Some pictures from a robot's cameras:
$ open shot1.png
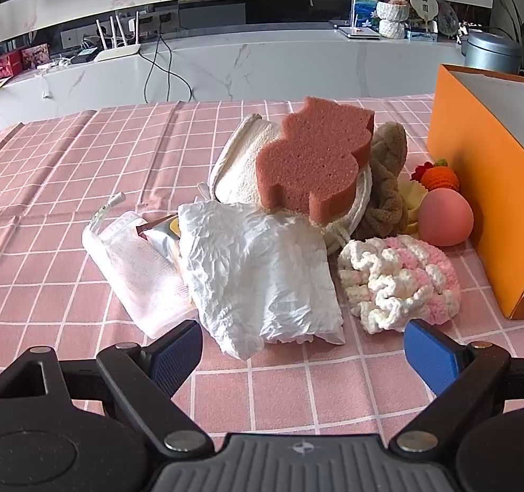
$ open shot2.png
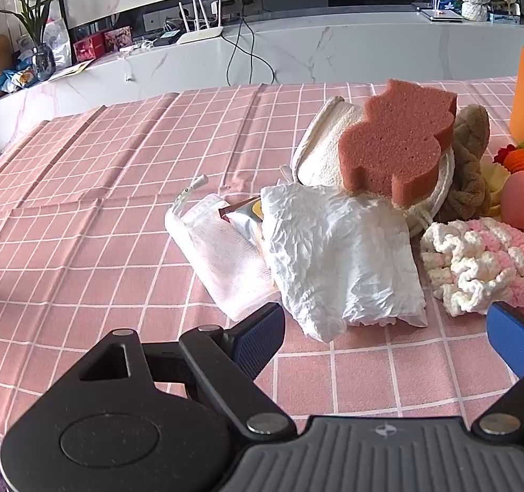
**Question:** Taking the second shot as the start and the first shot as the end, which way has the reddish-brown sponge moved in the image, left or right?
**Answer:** left

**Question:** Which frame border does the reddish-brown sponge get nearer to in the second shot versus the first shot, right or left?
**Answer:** right

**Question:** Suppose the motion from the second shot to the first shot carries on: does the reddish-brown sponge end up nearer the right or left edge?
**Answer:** left

